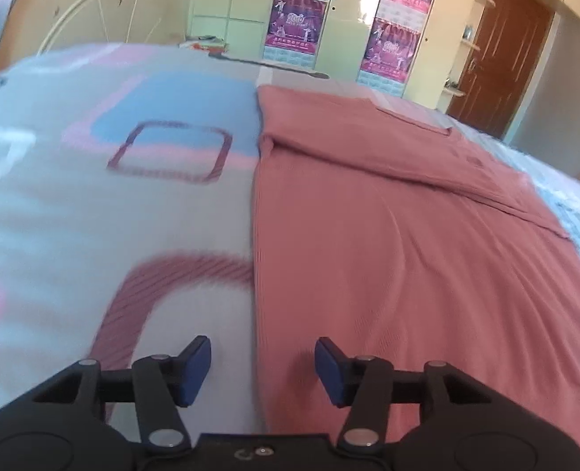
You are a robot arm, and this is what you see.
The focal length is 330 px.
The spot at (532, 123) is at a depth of 272.9 centimetres.
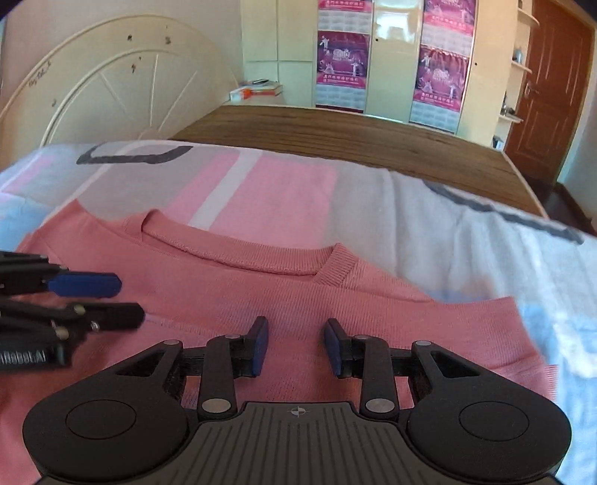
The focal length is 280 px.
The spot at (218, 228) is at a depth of 24.7 centimetres.
